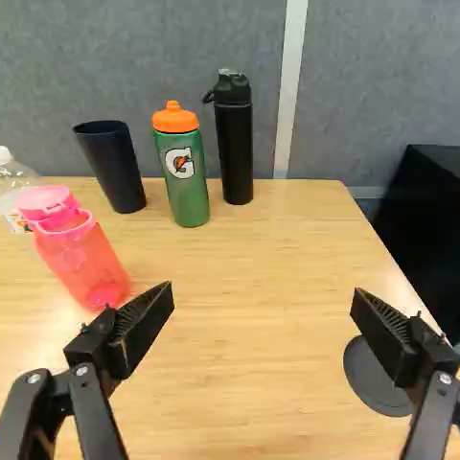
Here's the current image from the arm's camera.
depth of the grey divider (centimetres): 48
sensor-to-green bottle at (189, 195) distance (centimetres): 42
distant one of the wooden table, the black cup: black cup
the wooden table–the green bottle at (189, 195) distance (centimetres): 32
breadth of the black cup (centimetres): 8
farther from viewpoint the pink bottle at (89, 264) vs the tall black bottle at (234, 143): tall black bottle
